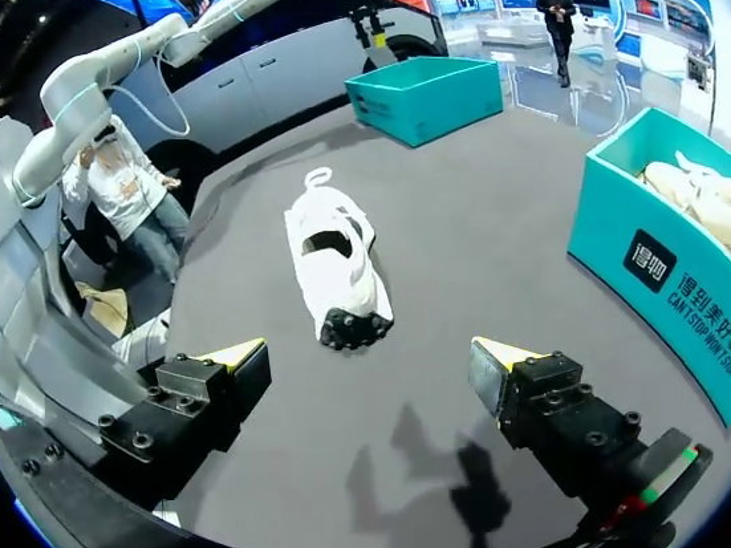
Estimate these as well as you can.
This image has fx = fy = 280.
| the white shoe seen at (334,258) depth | 252mm. |
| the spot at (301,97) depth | 2273mm. |
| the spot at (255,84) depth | 2004mm. |
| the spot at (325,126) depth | 880mm. |
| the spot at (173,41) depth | 416mm. |
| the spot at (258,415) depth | 286mm. |
